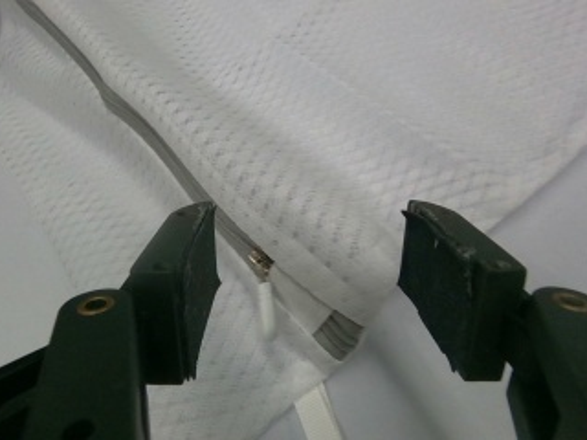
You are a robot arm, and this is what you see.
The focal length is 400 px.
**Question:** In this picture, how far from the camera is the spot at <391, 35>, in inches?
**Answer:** 7.9 inches

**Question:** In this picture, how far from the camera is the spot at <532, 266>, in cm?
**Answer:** 14.1 centimetres

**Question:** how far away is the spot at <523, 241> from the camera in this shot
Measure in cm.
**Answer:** 14.5 centimetres

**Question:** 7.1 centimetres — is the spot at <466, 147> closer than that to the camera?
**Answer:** no

